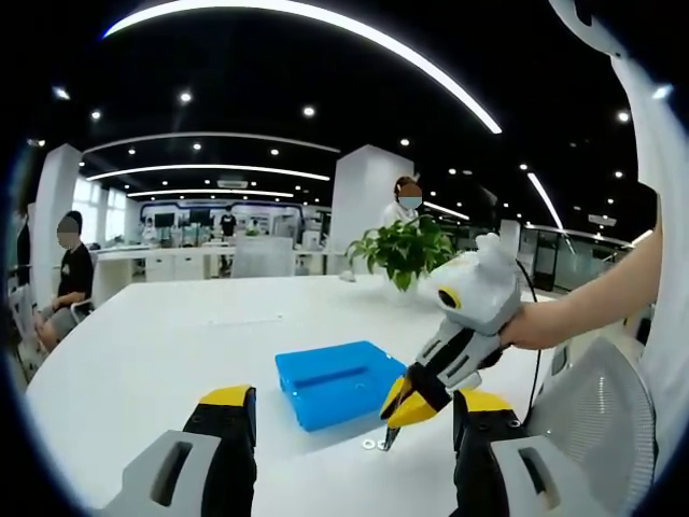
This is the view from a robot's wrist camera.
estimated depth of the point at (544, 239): 4.1 meters
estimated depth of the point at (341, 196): 3.7 meters
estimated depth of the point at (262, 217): 4.6 meters
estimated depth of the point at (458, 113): 2.0 meters
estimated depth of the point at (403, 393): 0.2 meters
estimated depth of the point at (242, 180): 4.3 meters
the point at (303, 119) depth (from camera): 2.6 meters
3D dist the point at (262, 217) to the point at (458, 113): 4.3 meters
